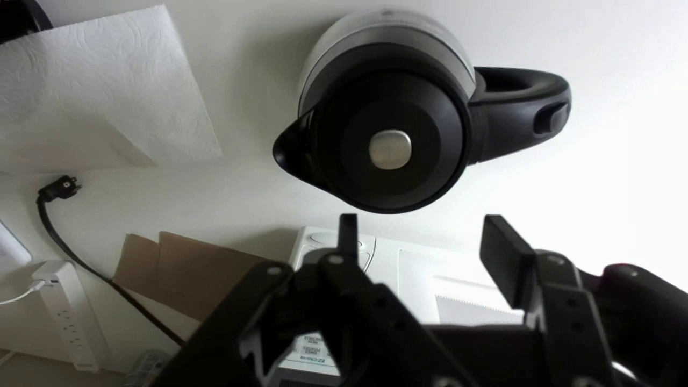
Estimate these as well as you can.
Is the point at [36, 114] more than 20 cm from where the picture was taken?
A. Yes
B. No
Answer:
A
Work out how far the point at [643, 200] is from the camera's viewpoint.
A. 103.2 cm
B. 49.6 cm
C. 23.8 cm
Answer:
B
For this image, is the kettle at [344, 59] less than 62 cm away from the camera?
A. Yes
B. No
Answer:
A
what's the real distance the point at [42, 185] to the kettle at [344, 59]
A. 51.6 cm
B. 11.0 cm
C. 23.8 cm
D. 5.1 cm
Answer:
A
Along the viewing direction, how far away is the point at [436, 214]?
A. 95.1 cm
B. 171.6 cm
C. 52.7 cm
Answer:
C
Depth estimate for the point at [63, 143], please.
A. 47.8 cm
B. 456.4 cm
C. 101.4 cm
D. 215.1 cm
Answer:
A
